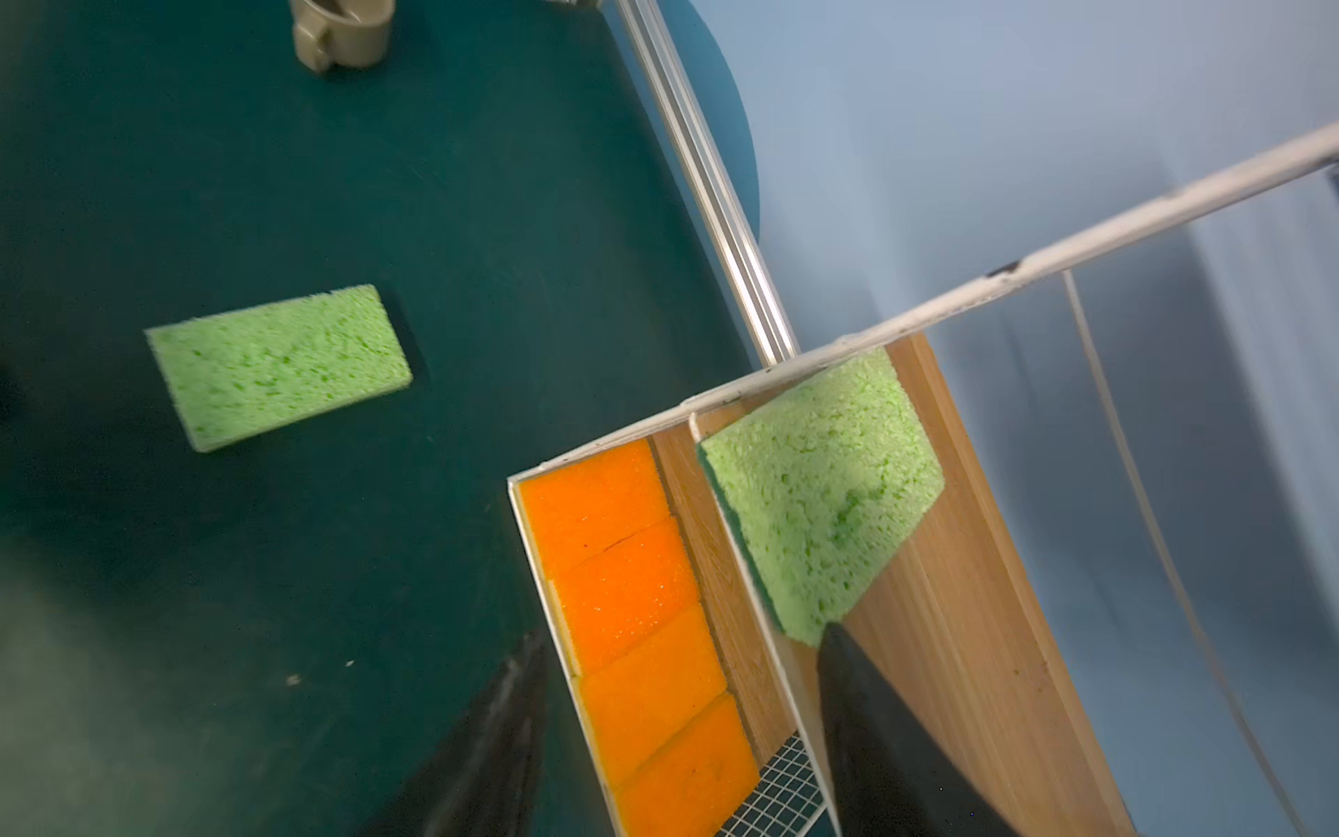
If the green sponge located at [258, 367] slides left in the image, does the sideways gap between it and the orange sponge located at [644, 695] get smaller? no
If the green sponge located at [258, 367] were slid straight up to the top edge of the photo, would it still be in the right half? no
